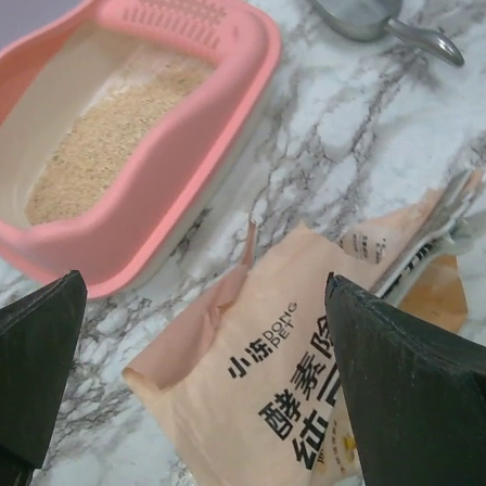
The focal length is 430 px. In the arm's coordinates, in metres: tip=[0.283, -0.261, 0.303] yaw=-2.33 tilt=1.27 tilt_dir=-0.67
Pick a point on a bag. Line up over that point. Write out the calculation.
Bag: at (237, 380)
Going straight down, the gripper lands at: (264, 332)
Gap right in the picture ≈ -0.015 m
Gap up in the picture ≈ -0.028 m
Picture right, in the arm's axes = (cos(yaw), sin(yaw)) = (cos(-2.33), sin(-2.33)) = (-0.688, -0.725)
Picture up, in the arm's axes = (-sin(yaw), cos(yaw)) = (0.725, -0.688)
Move = gap right × picture right + gap up × picture up = -0.015 × (-0.688, -0.725) + (-0.028) × (0.725, -0.688) = (-0.010, 0.030) m
New position = tip + move = (0.283, -0.261) + (-0.010, 0.030) = (0.273, -0.231) m
Distance to move = √((-0.010)² + 0.030²) = 0.032 m
Already lined up (within 0.02 m)? 0.032 ≥ 0.02, so no
